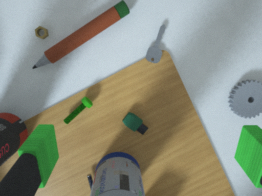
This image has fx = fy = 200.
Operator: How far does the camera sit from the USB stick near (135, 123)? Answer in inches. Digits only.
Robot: 10.1
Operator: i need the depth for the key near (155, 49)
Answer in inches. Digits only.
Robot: 9.7
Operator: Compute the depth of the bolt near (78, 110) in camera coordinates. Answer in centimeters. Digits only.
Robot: 24.8
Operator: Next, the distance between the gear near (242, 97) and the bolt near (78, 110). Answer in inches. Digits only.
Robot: 8.4
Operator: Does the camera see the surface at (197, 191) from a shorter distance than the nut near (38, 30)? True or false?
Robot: False
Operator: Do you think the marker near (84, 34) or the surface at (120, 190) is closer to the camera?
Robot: surface at (120, 190)
